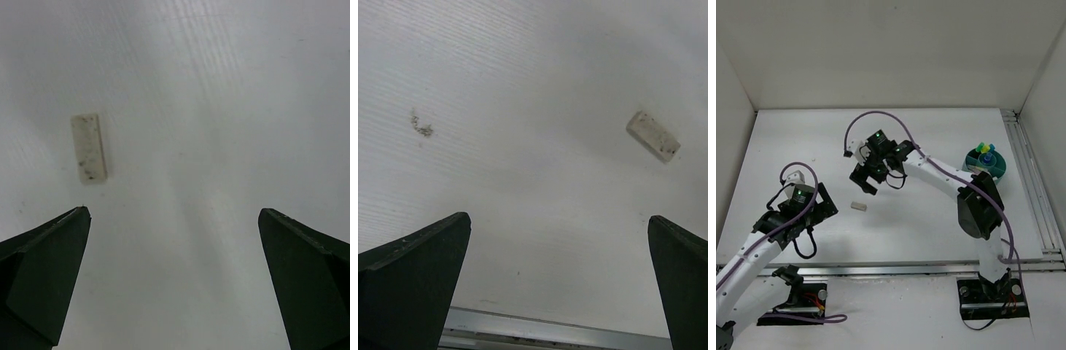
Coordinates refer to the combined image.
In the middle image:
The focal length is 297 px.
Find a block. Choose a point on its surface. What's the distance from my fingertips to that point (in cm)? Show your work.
Where the fingertips would meet: at (557, 219), depth ≈ 14.9 cm
Block: at (653, 137), depth ≈ 27.0 cm
Forward = object depth - fingertip depth = 27.0 - 14.9 = 12.1 cm
Right of the fingertips ≈ 8.3 cm
Down from the fingertips ≈ -6.2 cm
Distance = √(forward² + right² + down²) = √(12.1² + 8.3² + (-6.2)²) = 15.9 cm
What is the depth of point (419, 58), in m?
0.214
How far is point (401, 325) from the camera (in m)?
0.091
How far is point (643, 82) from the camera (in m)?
0.270
